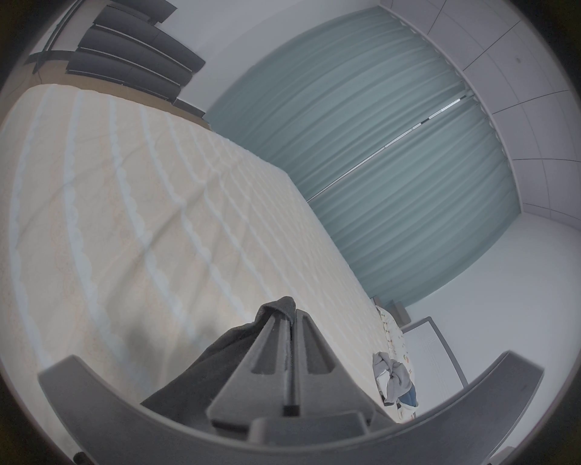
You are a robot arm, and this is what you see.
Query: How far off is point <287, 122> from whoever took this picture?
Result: Roughly 4.7 feet.
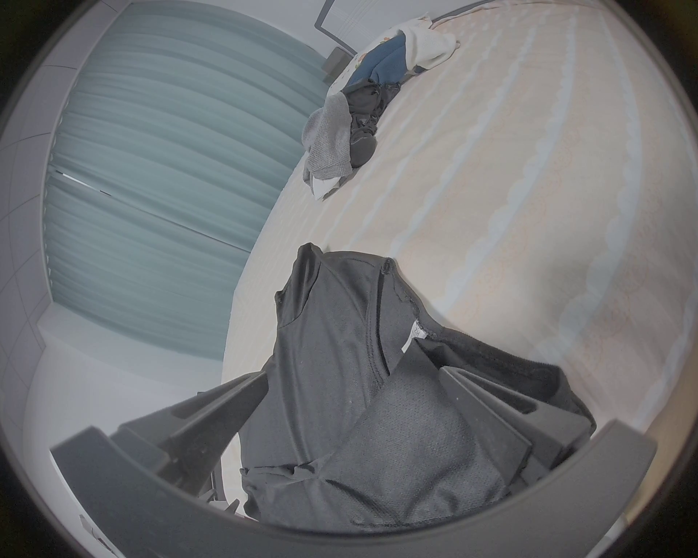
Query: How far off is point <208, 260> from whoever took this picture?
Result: Roughly 4.9 feet.
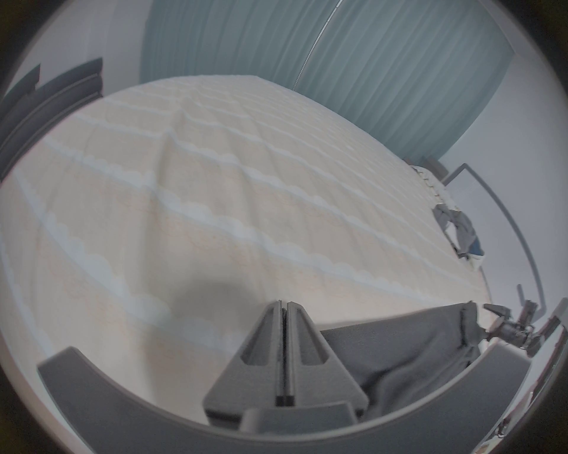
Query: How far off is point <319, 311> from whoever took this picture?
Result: Roughly 0.3 feet.
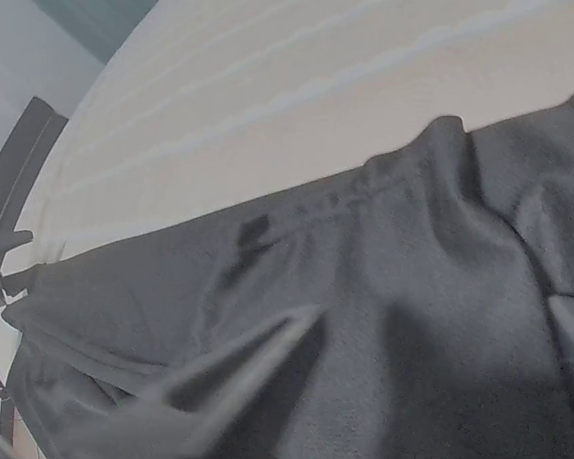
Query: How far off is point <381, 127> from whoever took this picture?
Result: Roughly 0.5 feet.
